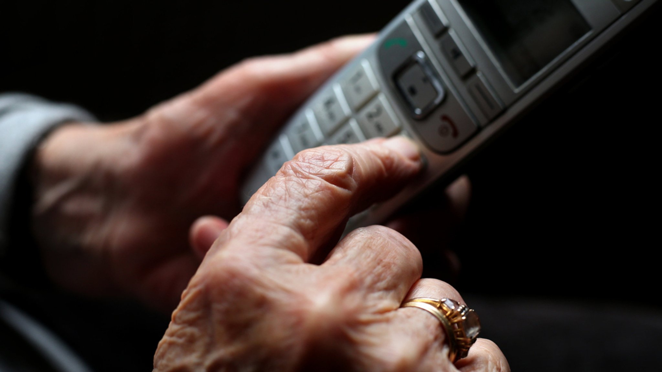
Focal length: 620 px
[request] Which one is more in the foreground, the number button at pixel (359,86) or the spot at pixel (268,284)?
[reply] the spot at pixel (268,284)
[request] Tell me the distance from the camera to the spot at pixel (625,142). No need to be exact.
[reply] 9 inches
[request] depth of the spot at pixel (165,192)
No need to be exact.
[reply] 9 inches
